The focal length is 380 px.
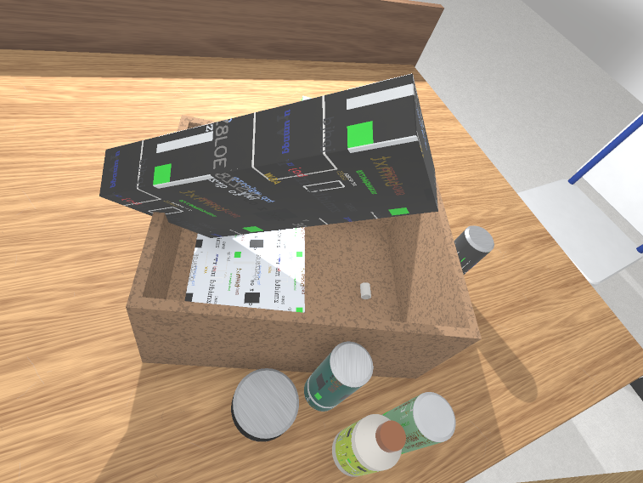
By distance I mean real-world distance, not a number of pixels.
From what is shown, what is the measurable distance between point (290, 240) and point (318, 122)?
268 mm

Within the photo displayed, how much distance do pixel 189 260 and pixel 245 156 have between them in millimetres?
323

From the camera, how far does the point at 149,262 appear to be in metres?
0.40

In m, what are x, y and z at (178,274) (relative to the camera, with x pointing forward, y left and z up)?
(0.581, 0.219, -0.050)

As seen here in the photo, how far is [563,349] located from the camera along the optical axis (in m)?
0.71

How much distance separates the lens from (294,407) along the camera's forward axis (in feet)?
1.59

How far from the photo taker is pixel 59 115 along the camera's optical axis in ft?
2.29

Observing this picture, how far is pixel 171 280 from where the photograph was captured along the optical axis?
572 millimetres

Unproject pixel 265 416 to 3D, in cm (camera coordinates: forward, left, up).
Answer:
(47.1, 7.0, -21.7)

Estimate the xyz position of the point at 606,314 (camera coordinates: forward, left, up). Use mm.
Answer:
(799, -594, -152)

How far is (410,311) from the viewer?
0.62 metres

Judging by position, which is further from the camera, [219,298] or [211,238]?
[211,238]

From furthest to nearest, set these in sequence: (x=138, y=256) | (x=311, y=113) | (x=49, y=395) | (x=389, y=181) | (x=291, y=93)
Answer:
(x=291, y=93) → (x=138, y=256) → (x=49, y=395) → (x=389, y=181) → (x=311, y=113)

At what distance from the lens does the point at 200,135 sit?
0.35 meters

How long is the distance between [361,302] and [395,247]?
0.13 m

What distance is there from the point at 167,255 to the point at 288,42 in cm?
71.8

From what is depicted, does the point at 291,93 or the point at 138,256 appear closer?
the point at 138,256

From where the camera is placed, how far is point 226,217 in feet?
1.50

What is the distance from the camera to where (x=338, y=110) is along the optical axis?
0.30m

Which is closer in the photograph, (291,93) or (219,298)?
(219,298)

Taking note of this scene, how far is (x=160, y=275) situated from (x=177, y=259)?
12.9 centimetres

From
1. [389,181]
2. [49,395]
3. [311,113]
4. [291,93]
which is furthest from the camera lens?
[291,93]

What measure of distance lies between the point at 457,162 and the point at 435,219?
450 mm
